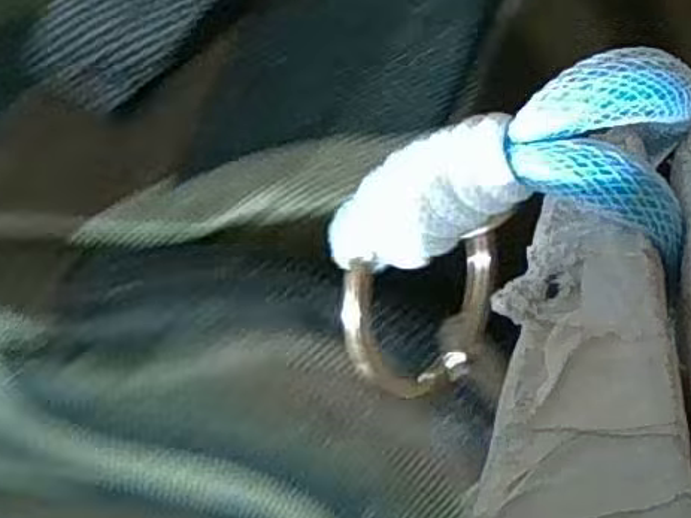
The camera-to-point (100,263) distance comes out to 7 in.
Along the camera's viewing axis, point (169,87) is 7 in out.
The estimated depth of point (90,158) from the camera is 7 in.
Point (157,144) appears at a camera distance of 7 in.
